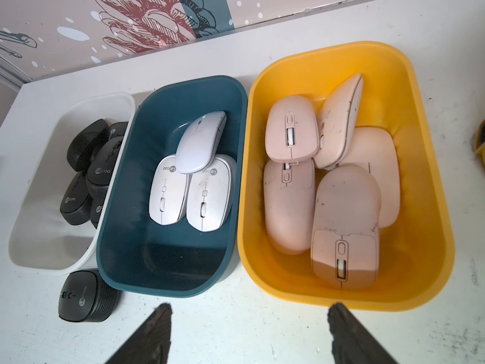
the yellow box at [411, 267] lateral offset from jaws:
Right by 139 mm
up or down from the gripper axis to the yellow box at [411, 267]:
Down
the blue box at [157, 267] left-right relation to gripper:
Left
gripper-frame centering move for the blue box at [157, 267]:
Left by 124 mm, down by 122 mm
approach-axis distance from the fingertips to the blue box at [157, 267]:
148 mm
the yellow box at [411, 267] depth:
188 mm
